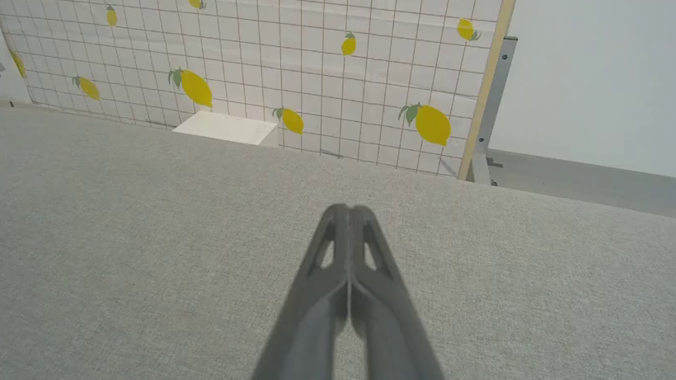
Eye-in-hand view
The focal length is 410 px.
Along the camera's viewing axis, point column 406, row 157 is 97.7 centimeters out.
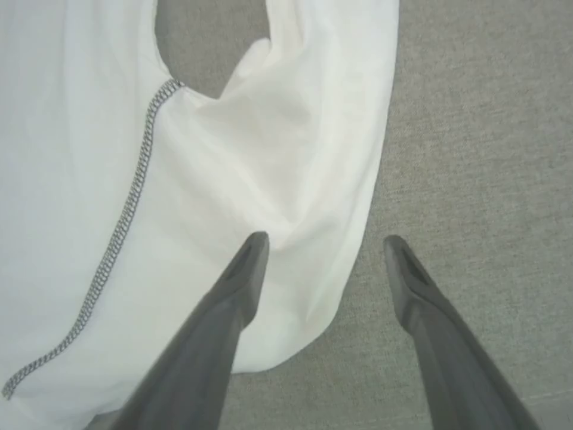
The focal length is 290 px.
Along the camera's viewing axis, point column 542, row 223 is 11.6 centimeters out.
